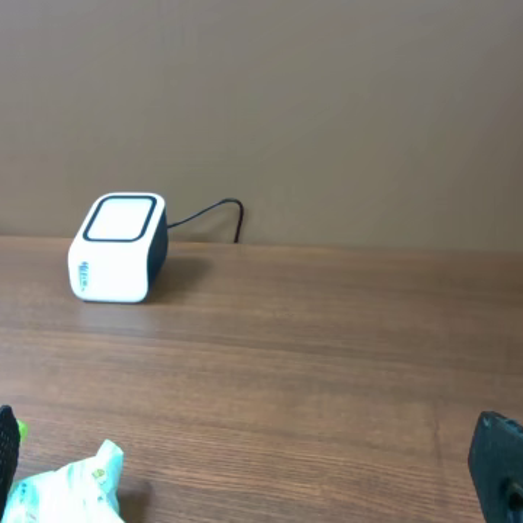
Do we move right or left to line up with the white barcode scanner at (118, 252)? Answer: Left
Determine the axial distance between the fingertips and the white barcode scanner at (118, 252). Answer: 379 millimetres
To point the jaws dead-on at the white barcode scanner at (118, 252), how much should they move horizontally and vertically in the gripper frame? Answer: 134 millimetres left and 126 millimetres down
